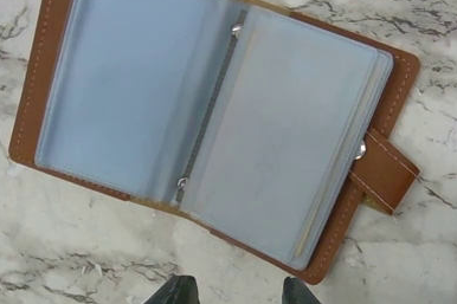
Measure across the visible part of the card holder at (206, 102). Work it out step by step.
Actual size ≈ 16.7 cm
Edge pixels: (34, 42), (408, 186)
Apparent size = sqrt((408 - 34)^2 + (186 - 42)^2) = 401 px
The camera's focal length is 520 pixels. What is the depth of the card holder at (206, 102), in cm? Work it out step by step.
Depth = focal length * actual size / apparent size = 520 * 16.7 / 401 = 21.7 cm
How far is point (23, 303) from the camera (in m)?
0.292
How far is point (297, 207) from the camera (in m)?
0.221
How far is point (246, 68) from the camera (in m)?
0.219
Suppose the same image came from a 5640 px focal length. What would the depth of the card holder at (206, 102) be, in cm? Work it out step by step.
Depth = focal length * actual size / apparent size = 5640 * 16.7 / 401 = 234.9 cm
